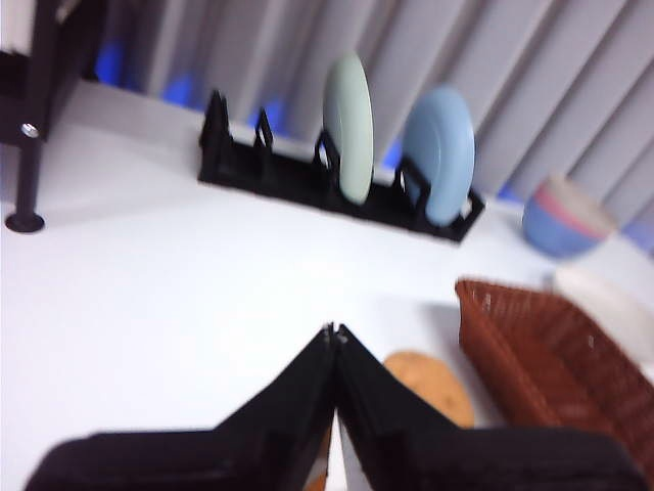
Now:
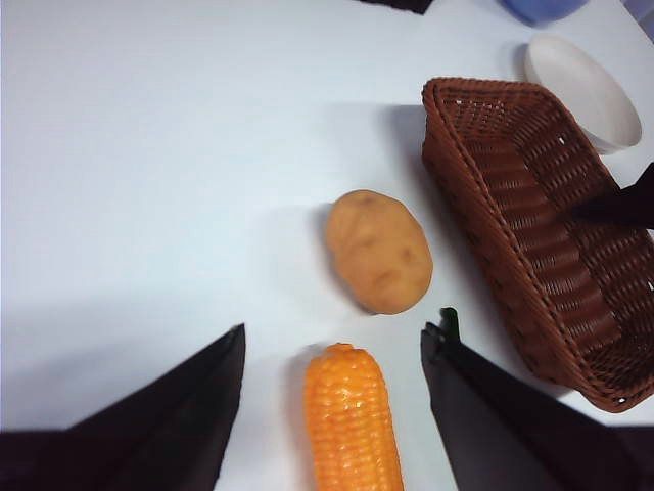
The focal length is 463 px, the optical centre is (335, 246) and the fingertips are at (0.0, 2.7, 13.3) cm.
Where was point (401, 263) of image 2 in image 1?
[444, 406]
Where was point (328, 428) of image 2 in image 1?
out of view
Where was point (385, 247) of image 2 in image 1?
[430, 391]
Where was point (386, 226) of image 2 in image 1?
[430, 374]
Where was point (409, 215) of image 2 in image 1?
[449, 372]
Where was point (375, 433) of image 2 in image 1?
out of view
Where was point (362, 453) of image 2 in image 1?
out of view
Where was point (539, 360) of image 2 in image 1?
out of view
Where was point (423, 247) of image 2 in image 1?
[463, 399]
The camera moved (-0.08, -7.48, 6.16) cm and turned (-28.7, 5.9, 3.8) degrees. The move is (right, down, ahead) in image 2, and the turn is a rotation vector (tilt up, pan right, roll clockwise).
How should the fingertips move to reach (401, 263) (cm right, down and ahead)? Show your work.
In image 1: (444, 406)
Lens distortion: small
With the camera's turn undone = (444, 406) rotated by (28.7, -5.9, -3.8) degrees = (393, 161)
Shift in y = 161 - 263 = -102 px
Pixels from centre = 161 - 246 = -85 px
Depth = (focal length × move down - pixels from centre × move ahead) / shift = (463 × (-7.48) - (-85) × 6.16) / (-102) = (-3463.24 - (-523.6)) / (-102) = -2939.64 / (-102) = 28.8 cm
Right of the camera = (x - centre x) × depth / focal length = (401 - 335) × 28.8 / 463 = 4.1 cm
Down from the camera = (y - centre y) × depth / focal length = (263 - 246) × 28.8 / 463 = 1.1 cm
Offset = (right, down, depth) - fingertips = (4.1, 1.1, 28.8) - (0.0, 2.7, 13.3) = (4.1, -1.6, 15.5) cm
Between the fingers? no
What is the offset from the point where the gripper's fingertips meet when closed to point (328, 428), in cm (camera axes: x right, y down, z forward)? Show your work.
In image 1: out of view, so can't triangulate
Depth ≈ 24.1 cm
Right of the camera = (x - centre x) × depth / focal length = (328 - 335) × 24.1 / 463 = -0.4 cm
Down from the camera = (y - centre y) × depth / focal length = (428 - 246) × 24.1 / 463 = 9.5 cm
Offset = (right, down, depth) - fingertips = (-0.4, 9.5, 24.1) - (0.0, 2.7, 13.3) = (-0.4, 6.8, 10.8) cm
Between the fingers? no
